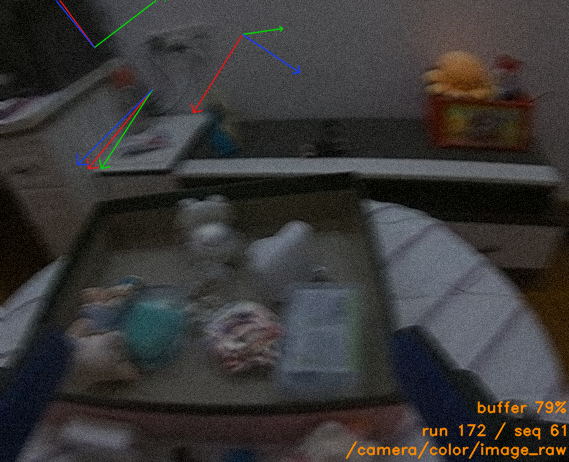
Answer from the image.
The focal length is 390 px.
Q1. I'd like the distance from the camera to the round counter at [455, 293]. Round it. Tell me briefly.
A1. Looks like 31 cm.

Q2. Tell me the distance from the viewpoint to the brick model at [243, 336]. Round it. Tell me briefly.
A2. The depth is 27 cm.

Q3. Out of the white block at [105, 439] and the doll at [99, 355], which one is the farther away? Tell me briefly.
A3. the doll

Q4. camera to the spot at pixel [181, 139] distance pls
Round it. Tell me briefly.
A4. I'd estimate 125 cm.

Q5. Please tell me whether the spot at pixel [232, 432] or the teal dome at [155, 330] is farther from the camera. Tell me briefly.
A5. The teal dome at [155, 330] is further.

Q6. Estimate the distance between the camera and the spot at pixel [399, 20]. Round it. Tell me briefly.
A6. It's about 106 cm away.

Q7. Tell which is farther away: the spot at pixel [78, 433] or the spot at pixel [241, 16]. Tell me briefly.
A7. The more distant is the spot at pixel [241, 16].

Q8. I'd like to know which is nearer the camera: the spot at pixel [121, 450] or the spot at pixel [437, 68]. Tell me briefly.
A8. That's the spot at pixel [121, 450].

